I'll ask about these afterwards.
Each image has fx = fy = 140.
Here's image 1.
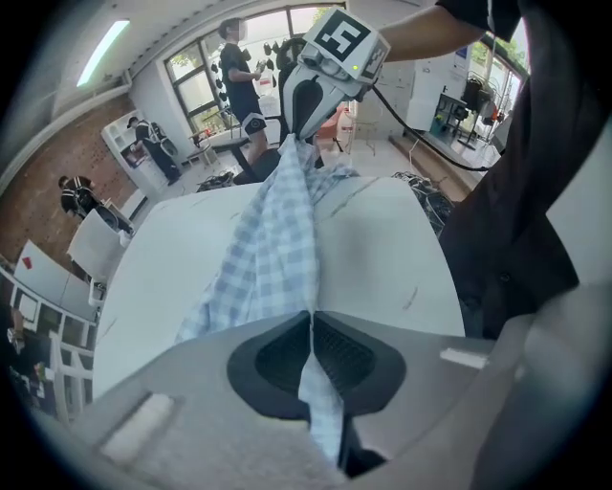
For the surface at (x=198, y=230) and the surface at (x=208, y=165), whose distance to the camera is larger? I'd go with the surface at (x=208, y=165).
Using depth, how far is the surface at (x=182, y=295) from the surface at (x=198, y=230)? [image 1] roughly 4.8 inches
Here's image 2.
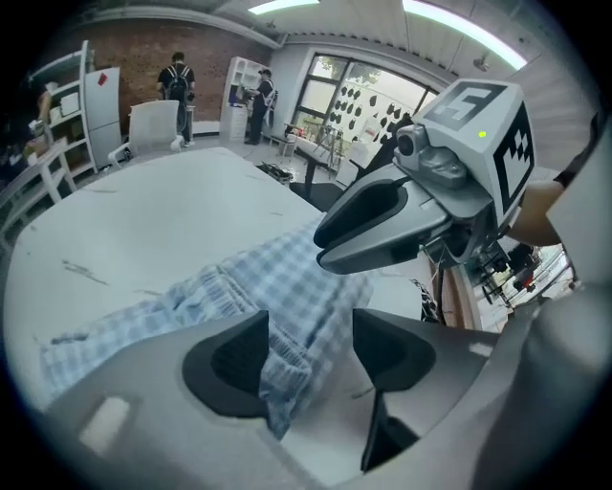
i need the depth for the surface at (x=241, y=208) The surface at (x=241, y=208) sits about 9.4 inches away.
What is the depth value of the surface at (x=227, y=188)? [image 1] Depth: 11.6 inches.
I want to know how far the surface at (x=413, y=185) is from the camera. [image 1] Roughly 46.0 inches from the viewpoint.
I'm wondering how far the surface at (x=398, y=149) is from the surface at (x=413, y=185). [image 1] The distance is about 48.5 inches.
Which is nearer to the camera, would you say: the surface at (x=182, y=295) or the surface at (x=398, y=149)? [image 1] The surface at (x=182, y=295), I think.
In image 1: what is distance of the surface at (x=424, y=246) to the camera Depth: 6.6 inches.
